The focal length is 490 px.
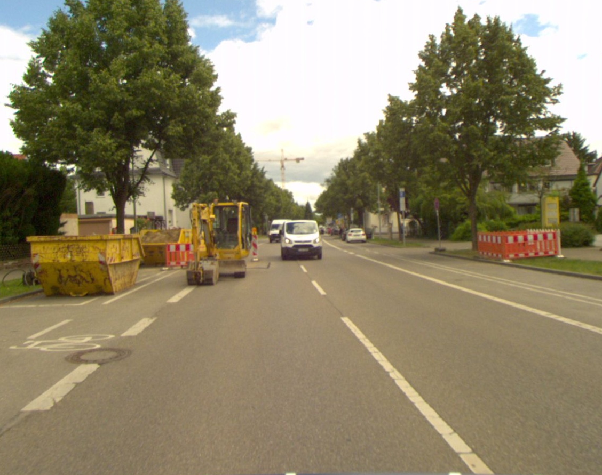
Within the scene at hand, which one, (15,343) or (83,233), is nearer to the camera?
(15,343)

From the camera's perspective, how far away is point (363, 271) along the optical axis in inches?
702

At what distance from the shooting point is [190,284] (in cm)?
1361

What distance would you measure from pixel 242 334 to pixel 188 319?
1937mm

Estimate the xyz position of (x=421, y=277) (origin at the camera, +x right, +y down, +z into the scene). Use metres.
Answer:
(3.75, 1.25, 15.27)

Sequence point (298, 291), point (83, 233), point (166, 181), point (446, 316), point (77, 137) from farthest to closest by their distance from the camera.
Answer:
point (166, 181) → point (83, 233) → point (77, 137) → point (298, 291) → point (446, 316)

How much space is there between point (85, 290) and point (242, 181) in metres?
37.4

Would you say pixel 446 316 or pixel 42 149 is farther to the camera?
pixel 42 149

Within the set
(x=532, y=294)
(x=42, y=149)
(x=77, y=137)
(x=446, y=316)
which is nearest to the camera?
(x=446, y=316)

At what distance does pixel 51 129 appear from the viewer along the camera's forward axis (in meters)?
18.7

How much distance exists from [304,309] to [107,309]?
4.32m

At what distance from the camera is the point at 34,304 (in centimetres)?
1138

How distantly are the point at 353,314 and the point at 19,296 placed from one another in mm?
8623

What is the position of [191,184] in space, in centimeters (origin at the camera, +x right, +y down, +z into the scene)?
(-1064, -517, 4656)

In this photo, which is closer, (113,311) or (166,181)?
(113,311)

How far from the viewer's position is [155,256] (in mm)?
21325

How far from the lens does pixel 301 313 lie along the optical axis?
9.45 metres

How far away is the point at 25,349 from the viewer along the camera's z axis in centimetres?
708

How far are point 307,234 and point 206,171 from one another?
24404mm

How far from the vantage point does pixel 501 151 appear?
20777mm

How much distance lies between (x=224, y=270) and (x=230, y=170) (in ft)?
118

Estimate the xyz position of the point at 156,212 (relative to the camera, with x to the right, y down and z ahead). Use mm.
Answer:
(-14429, -2468, 47856)

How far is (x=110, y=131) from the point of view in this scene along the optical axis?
20.8 meters
